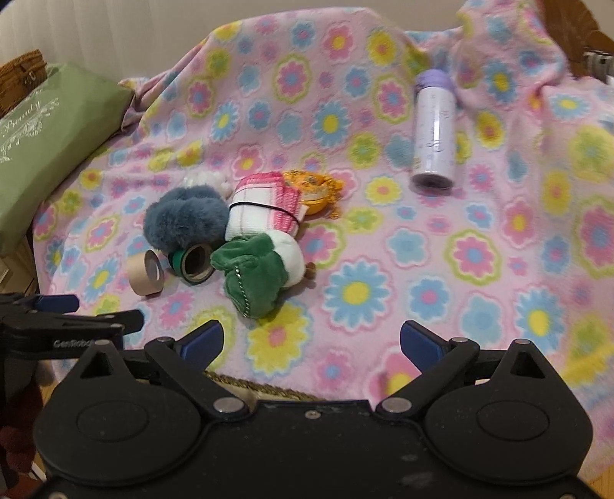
depth of point 280,10
Report lengths in cm.
Answer:
36.5cm
What distance is there between point 135,218 and point 287,22, in cm?
Answer:
40.5cm
Tell me if point 264,88 is beyond 70cm from the camera. Reply YES or NO.
Answer:
NO
